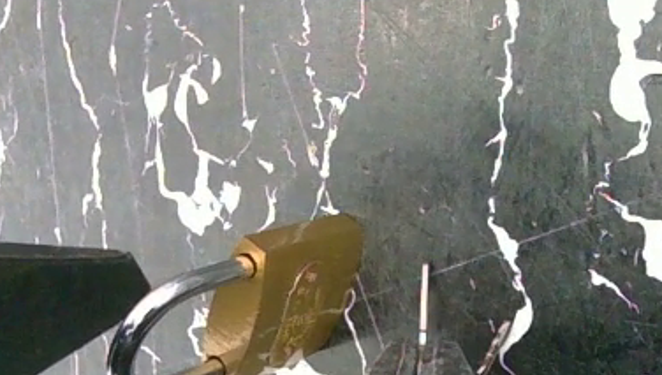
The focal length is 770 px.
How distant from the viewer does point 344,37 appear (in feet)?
0.56

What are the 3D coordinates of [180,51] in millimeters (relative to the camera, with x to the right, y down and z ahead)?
(-36, -33, 203)

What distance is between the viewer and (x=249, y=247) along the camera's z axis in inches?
6.15

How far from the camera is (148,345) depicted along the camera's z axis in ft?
0.76

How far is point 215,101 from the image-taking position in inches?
7.77

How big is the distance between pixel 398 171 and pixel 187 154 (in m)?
0.07

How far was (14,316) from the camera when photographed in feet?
0.53

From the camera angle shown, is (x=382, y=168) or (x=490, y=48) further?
(x=382, y=168)

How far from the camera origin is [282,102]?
183 millimetres

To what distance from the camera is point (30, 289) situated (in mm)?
161

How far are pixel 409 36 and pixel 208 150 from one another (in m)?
0.07

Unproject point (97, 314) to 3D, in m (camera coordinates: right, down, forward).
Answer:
(-0.050, 0.028, 0.174)

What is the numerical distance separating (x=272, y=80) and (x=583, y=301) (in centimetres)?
8.8

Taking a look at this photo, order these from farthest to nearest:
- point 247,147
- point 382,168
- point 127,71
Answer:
point 127,71 → point 247,147 → point 382,168

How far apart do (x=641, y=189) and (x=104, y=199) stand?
0.16m

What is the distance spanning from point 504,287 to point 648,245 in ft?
0.10

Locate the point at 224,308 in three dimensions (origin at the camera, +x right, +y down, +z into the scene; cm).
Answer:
(-2.1, 2.5, 15.9)

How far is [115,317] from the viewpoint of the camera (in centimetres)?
17.7

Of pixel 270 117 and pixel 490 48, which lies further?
pixel 270 117

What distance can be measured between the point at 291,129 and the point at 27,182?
113mm

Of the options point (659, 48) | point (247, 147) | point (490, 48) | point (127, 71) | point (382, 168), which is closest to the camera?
point (659, 48)

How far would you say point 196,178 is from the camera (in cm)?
20.7

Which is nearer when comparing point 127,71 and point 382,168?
point 382,168
